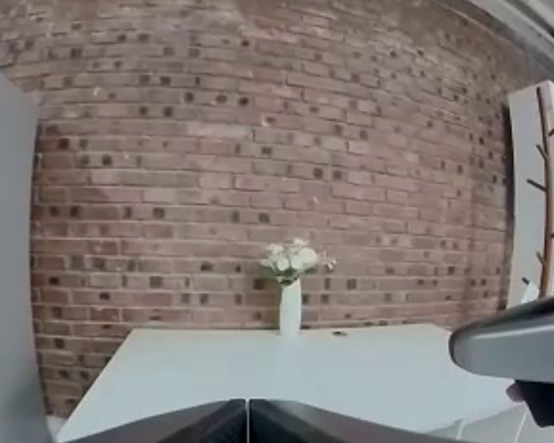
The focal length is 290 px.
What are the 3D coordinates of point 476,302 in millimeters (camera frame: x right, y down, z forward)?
(1049, 392, 1332)

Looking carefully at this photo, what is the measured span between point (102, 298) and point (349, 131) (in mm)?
1132

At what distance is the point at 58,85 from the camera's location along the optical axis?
870 mm

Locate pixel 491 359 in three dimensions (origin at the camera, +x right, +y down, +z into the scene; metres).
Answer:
(0.127, 0.076, 0.137)

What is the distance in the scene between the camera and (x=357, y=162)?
1163mm

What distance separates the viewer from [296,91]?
110.8cm

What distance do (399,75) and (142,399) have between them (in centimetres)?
155.2

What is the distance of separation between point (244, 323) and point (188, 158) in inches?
24.63

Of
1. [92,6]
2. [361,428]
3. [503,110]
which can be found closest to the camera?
[361,428]

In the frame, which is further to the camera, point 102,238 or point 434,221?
point 434,221

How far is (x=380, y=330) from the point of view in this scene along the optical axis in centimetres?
108.7

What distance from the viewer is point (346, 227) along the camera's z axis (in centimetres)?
113.3

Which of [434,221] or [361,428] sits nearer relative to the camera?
[361,428]

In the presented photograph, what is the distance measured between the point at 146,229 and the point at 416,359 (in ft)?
3.263

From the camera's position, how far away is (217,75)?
1028 millimetres

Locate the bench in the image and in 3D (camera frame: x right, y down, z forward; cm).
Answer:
(301,365), at (7.5, 40.1, 74.9)

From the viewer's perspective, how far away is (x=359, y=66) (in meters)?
1.199

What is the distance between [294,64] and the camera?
1.114 meters
